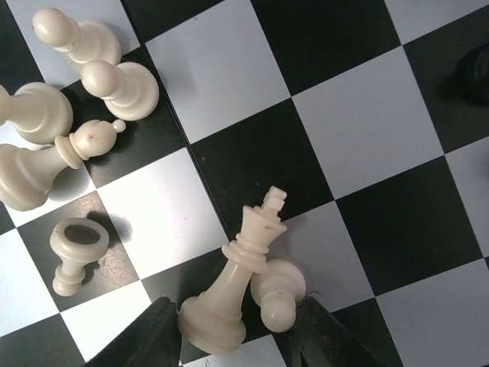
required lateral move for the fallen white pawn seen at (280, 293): right
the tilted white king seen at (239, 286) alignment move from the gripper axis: right by 0.1 centimetres, up by 1.5 centimetres
